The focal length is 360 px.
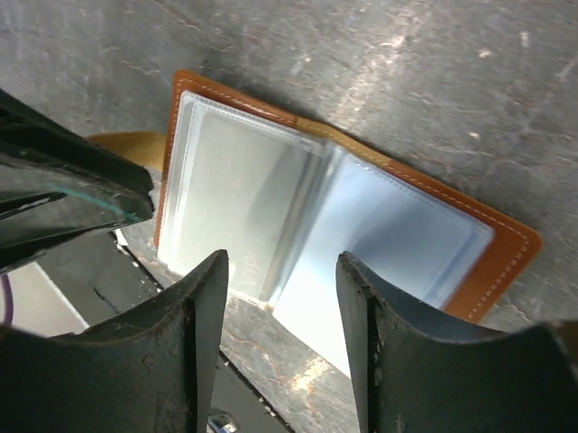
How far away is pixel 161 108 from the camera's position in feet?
0.641

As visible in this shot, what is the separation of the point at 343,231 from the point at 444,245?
3.9 centimetres

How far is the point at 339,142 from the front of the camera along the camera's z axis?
0.475ft

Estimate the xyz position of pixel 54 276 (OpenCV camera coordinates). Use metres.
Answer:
(-0.214, 0.054, 0.322)

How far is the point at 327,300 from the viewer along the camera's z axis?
0.168m

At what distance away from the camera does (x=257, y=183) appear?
0.514 feet

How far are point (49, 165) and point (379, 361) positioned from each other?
0.442 ft

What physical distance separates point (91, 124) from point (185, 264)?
121mm

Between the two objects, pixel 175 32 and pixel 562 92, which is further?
pixel 175 32

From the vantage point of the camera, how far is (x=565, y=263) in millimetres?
122

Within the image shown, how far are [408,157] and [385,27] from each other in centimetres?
4.7

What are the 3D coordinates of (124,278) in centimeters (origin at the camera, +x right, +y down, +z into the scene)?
(-12.5, 4.7, 26.9)

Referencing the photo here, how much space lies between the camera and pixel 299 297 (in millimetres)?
175

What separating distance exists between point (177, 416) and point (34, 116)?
13.8 cm

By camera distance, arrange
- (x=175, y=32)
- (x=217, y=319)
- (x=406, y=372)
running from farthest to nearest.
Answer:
(x=175, y=32) → (x=217, y=319) → (x=406, y=372)

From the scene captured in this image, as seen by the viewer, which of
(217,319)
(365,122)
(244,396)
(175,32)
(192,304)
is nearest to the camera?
(192,304)

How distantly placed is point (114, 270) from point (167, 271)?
2.34 inches

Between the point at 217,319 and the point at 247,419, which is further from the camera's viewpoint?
the point at 247,419

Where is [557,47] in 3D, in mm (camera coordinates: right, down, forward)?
(79, -50, 106)

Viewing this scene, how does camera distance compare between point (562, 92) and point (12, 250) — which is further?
point (12, 250)

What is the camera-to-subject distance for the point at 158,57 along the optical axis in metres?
0.185

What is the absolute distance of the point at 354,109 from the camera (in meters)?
0.142

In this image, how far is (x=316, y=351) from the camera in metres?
0.195
